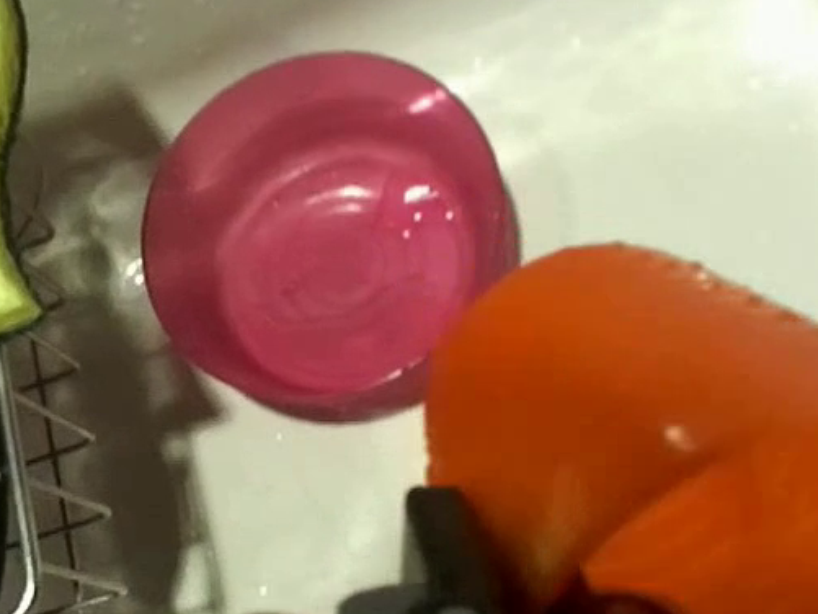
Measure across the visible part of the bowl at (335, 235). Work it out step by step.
True size ≈ 12.4 cm
Opposite edges: (220, 379), (434, 78)
Size in pixels = √((434 - 220)² + (379 - 78)²) = 369 px
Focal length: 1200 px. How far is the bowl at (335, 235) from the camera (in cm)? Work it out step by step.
Depth = focal length · true size / size in pixels = 1200 · 12.4 / 369 = 40.3 cm
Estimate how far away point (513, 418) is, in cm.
16.3
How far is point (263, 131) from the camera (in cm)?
42.6
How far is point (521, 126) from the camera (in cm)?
42.5
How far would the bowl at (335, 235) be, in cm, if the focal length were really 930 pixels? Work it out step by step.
Depth = focal length · true size / size in pixels = 930 · 12.4 / 369 = 31.3 cm
